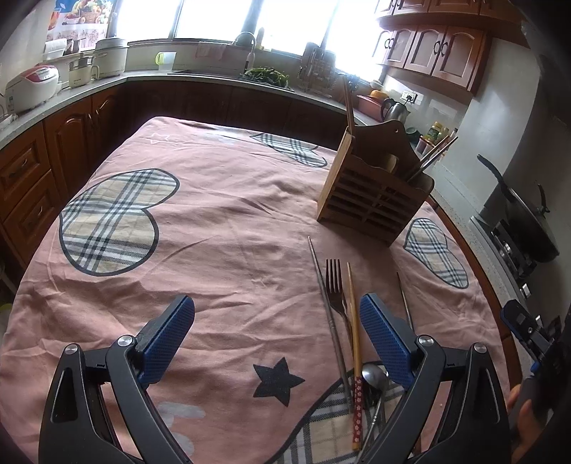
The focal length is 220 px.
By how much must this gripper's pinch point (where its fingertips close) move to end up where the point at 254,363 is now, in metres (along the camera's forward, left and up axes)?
(0.033, 0.017, -0.075)

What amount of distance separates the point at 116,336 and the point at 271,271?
0.176 metres

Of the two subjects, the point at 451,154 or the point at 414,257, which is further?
the point at 451,154

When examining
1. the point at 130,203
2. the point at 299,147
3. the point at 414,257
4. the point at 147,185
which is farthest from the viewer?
the point at 299,147

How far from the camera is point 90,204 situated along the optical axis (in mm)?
228

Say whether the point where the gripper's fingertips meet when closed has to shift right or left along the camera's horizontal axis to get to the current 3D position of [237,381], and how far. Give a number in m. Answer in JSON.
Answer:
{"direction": "left", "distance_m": 0.030}

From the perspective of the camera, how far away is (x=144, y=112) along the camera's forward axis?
107.5 cm

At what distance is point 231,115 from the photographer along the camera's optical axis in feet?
3.894

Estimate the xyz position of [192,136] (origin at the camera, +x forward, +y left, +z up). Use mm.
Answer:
(443, 188, 223)

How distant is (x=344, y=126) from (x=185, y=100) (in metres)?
1.011

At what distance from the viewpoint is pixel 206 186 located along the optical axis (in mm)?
320

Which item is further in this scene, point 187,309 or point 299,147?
point 299,147

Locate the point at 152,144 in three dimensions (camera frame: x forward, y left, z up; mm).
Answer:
(380, 254, 187)

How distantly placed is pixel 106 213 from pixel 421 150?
1.366m

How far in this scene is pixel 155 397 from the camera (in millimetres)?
118

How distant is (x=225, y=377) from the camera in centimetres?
14.7

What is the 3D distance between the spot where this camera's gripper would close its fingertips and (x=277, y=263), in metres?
0.123

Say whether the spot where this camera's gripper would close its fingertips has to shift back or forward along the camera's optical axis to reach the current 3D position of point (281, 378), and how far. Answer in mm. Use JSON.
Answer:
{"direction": "forward", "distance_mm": 30}

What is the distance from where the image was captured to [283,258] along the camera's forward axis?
0.856 feet

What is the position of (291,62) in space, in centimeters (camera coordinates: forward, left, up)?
(135.8, -12.8, 135.7)

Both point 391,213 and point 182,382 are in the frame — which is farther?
point 391,213

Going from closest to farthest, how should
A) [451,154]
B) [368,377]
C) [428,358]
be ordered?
[428,358], [368,377], [451,154]

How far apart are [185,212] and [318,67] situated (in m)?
1.621

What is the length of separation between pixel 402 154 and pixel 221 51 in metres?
1.717

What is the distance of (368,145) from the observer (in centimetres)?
29.8

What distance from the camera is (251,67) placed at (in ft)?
4.225

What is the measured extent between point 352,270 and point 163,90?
1.405 m
